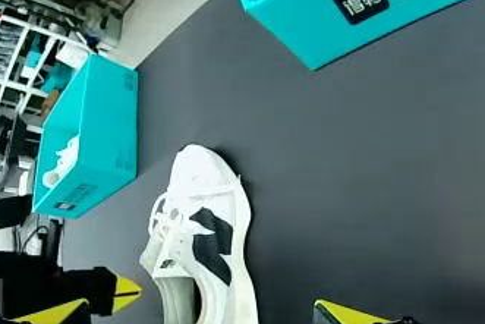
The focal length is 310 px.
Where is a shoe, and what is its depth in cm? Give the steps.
Position in the image: (198, 227)
Opposite edges: (144, 253), (244, 245)
Apparent size = sqrt((244 - 144)**2 + (253 - 245)**2) = 100 px
Real size ~ 12.7 cm
Distance = focal length * real size / apparent size = 310 * 12.7 / 100 = 39.4 cm
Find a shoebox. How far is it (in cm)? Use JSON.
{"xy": [97, 110], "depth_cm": 61.7}
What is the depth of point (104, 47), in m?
3.126
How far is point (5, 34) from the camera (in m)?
2.592
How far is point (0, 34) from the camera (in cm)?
256.3
